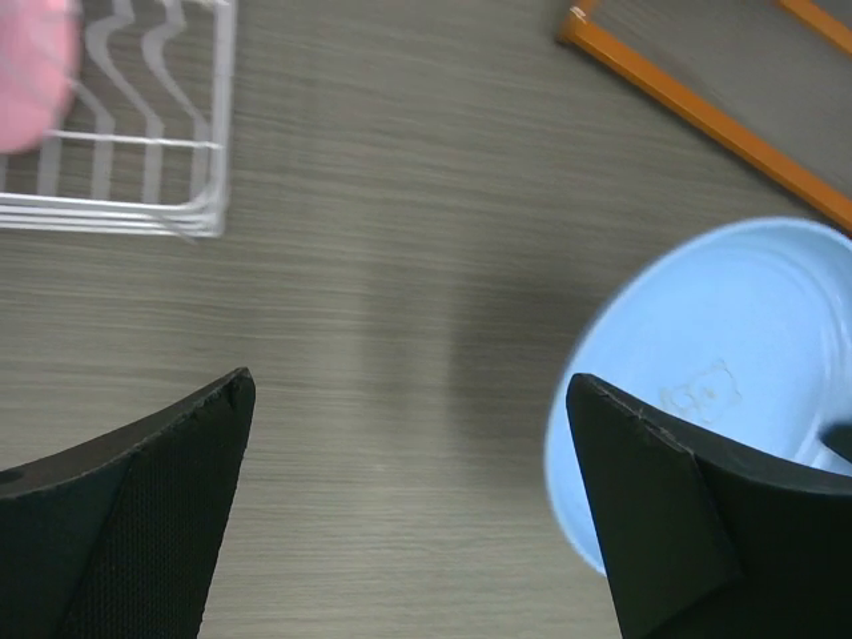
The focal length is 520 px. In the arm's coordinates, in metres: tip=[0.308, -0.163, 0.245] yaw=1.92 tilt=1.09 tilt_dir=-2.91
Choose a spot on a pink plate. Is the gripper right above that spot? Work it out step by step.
Pink plate: at (40, 29)
Going straight down, the gripper lands at: (345, 411)
Gap right in the picture ~ -0.213 m
Gap up in the picture ~ 0.250 m
Picture right, in the arm's axes = (cos(yaw), sin(yaw)) = (cos(1.92), sin(1.92)) = (-0.342, 0.940)
Picture up, in the arm's axes = (-sin(yaw), cos(yaw)) = (-0.940, -0.342)
Move = gap right * picture right + gap up * picture up = -0.213 * (-0.342, 0.940) + 0.250 * (-0.940, -0.342) = (-0.162, -0.286) m
Goal = tip + move = (0.308, -0.163) + (-0.162, -0.286) = (0.146, -0.449) m
Distance to move = sqrt((-0.162)**2 + (-0.286)**2) = 0.329 m
Lined up (within 0.02 m)? 0.329 >= 0.02, so no
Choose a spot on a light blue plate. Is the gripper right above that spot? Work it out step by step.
Light blue plate: at (728, 336)
Going straight down, the gripper lands at: (345, 411)
Gap right in the picture ~ 0.178 m
Gap up in the picture ~ 0.033 m
Picture right, in the arm's axes = (cos(yaw), sin(yaw)) = (cos(1.92), sin(1.92)) = (-0.342, 0.940)
Picture up, in the arm's axes = (-sin(yaw), cos(yaw)) = (-0.940, -0.342)
Move = gap right * picture right + gap up * picture up = 0.178 * (-0.342, 0.940) + 0.033 * (-0.940, -0.342) = (-0.092, 0.156) m
Goal = tip + move = (0.308, -0.163) + (-0.092, 0.156) = (0.216, -0.007) m
Distance to move = sqrt((-0.092)**2 + 0.156**2) = 0.181 m
Lined up (within 0.02 m)? 0.181 >= 0.02, so no
